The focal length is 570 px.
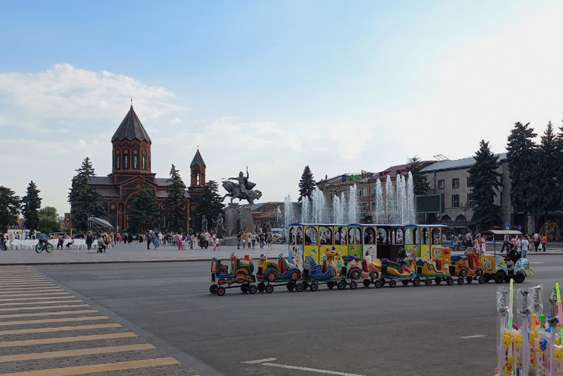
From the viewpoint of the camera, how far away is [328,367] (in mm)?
8218

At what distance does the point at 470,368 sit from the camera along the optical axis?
27.0 feet

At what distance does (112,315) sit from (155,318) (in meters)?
1.09

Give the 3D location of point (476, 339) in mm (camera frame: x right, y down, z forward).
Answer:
(3544, 2747, 10267)

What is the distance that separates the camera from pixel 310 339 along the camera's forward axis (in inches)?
403

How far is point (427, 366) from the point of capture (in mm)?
8298

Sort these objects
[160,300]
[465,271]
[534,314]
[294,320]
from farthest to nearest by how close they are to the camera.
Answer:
[465,271] → [160,300] → [294,320] → [534,314]

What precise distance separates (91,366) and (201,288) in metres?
10.9

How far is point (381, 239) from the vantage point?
23498 mm

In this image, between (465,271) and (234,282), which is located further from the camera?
(465,271)

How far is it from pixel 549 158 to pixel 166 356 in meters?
69.9

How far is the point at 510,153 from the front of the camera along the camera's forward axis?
239 feet

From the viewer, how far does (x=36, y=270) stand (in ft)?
86.8

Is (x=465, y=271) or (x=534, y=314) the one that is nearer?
(x=534, y=314)

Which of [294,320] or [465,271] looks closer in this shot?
[294,320]

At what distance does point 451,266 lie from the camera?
70.1 feet

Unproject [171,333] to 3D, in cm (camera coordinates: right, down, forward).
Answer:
(-210, 278, 1087)

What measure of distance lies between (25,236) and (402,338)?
79440 mm

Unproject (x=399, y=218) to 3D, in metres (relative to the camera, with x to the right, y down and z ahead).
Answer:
(16.03, 4.13, 77.18)

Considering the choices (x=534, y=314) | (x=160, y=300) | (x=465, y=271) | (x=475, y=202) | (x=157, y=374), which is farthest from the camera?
(x=475, y=202)

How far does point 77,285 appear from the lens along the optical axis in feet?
65.7

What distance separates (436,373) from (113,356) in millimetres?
4830

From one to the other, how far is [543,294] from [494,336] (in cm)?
743
